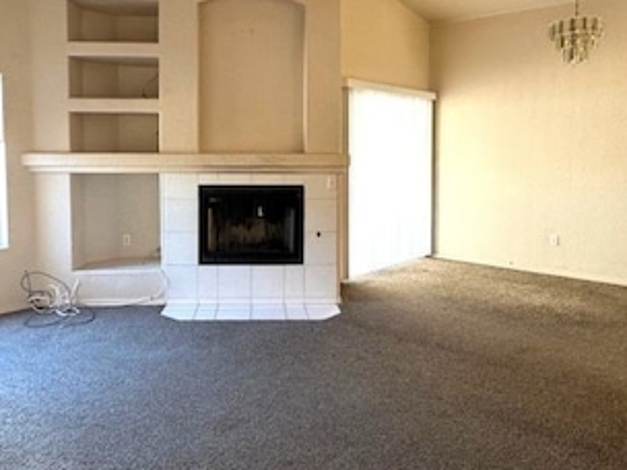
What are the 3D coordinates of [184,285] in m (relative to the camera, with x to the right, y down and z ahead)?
(-1.16, 0.43, 5.03)

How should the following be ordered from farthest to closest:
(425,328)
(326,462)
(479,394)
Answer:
(425,328) > (479,394) > (326,462)

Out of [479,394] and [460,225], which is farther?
[460,225]

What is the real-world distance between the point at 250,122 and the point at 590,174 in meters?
3.69

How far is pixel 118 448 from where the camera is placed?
108 inches

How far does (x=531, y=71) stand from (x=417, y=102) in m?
1.28

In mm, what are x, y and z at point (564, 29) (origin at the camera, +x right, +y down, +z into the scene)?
(1926, -1609, 4416)

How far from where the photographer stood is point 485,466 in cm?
269

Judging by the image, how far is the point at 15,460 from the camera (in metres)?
2.62

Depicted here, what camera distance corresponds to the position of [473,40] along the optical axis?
22.3ft

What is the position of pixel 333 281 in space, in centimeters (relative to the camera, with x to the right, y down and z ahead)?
(15, 38, 512)

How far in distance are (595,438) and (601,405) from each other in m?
0.42

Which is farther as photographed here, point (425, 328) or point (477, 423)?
point (425, 328)

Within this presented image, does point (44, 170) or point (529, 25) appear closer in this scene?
point (44, 170)

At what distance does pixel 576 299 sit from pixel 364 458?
11.7 feet

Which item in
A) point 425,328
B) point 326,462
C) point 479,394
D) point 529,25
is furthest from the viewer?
point 529,25

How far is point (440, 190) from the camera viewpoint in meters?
7.30

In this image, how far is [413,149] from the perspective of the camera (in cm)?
684

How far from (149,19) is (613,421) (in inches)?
192

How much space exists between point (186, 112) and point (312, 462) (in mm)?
3222

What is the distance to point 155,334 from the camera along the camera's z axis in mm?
4323

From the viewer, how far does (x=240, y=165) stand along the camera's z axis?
15.8 feet

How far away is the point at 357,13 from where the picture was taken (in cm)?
547
